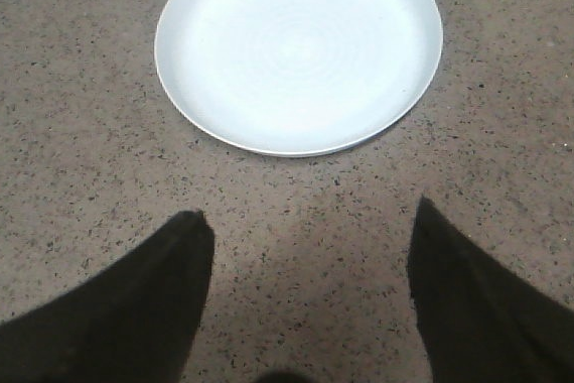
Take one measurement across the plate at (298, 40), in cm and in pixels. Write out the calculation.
Real size ≈ 18.3 cm
Opposite edges: (154, 44), (442, 44)
Size in pixels = 442 − 154 = 288 px
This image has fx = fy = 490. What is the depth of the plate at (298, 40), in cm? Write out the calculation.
Distance = focal length × real size / size in pixels = 490 × 18.3 / 288 = 31.1 cm
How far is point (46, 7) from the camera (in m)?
0.37
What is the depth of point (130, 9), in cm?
36.3
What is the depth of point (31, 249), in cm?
27.4
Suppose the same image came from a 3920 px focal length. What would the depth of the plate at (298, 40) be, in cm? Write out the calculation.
Distance = focal length × real size / size in pixels = 3920 × 18.3 / 288 = 249.1 cm
